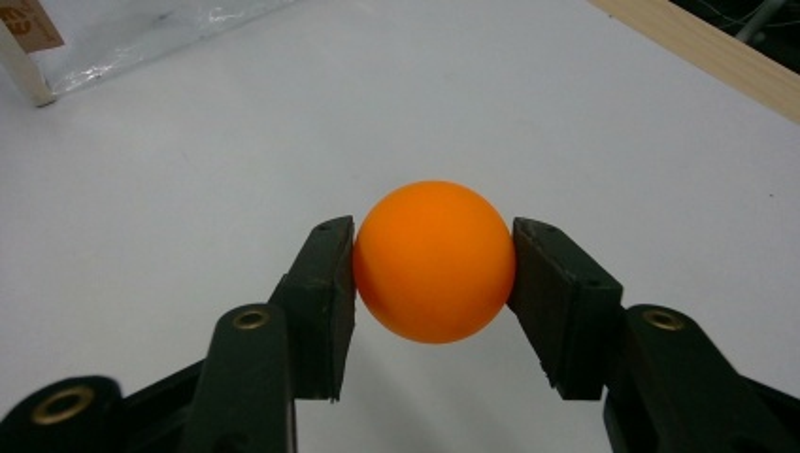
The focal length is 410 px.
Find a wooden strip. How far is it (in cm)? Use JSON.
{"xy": [689, 38], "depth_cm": 32.6}
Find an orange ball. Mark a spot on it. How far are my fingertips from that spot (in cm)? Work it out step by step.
Where the fingertips would meet: at (431, 250), depth ≈ 11.2 cm
Orange ball: at (434, 263), depth ≈ 8.1 cm
Forward = object depth - fingertip depth = 8.1 - 11.2 = -3.1 cm
Right of the fingertips ≈ -0.2 cm
Down from the fingertips ≈ 0.1 cm
Straight-line distance = sqrt(forward^2 + right^2 + down^2) = sqrt((-3.1)^2 + (-0.2)^2 + 0.1^2) = 3.1 cm
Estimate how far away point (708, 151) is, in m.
0.244
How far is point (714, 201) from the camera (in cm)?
22.7
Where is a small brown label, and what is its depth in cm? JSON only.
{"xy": [34, 33], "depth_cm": 20.4}
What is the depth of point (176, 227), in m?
0.197
